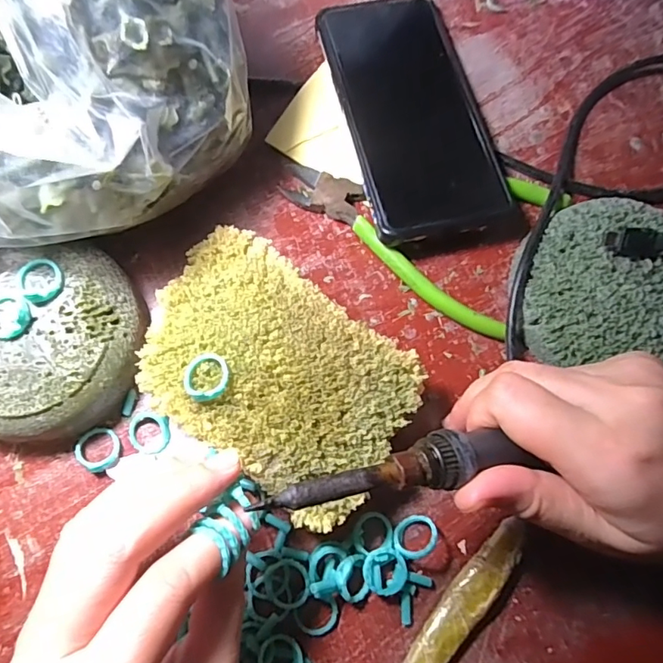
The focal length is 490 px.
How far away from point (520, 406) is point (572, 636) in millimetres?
140

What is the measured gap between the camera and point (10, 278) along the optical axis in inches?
8.85

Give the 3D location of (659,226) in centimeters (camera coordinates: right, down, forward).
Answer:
(17.4, -5.6, 28.6)

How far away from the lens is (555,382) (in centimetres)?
20.4

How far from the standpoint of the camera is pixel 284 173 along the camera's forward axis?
29.4cm

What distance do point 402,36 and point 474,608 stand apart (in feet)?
1.053

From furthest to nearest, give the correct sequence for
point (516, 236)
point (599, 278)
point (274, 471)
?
point (516, 236), point (599, 278), point (274, 471)

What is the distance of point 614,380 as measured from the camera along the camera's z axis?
7.79 inches

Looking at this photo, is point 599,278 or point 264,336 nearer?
point 264,336

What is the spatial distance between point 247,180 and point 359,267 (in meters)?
0.085

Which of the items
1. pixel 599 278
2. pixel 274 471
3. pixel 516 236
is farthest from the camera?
pixel 516 236

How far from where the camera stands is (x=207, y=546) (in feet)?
0.553

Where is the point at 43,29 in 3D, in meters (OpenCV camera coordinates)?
(-0.105, -0.110, 0.171)

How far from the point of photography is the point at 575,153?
1.055 feet

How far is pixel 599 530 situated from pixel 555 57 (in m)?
0.291

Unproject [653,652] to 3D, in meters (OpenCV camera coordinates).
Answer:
(0.155, 0.156, 0.253)

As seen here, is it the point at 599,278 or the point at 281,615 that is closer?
the point at 281,615

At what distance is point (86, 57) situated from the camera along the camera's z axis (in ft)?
0.591

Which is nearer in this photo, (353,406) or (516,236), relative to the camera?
(353,406)

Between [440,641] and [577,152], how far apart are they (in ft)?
0.940

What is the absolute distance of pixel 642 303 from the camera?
271 millimetres

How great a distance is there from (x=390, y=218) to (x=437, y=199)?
3.1 centimetres

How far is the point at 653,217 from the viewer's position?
0.288 m
